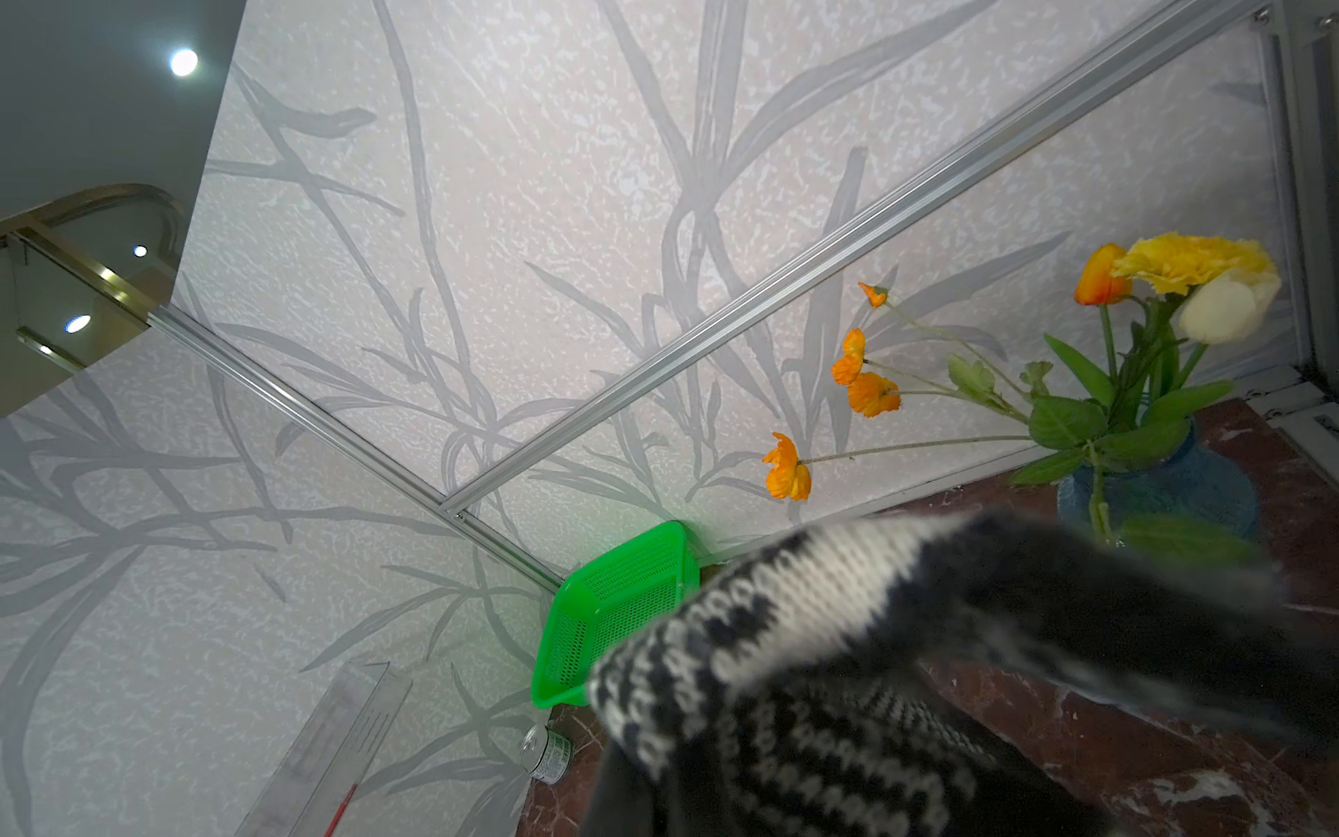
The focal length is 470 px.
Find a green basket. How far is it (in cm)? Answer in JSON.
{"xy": [639, 579], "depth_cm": 98.9}
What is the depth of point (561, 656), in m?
0.960
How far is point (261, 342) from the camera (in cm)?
80.3
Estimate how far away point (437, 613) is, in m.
0.931
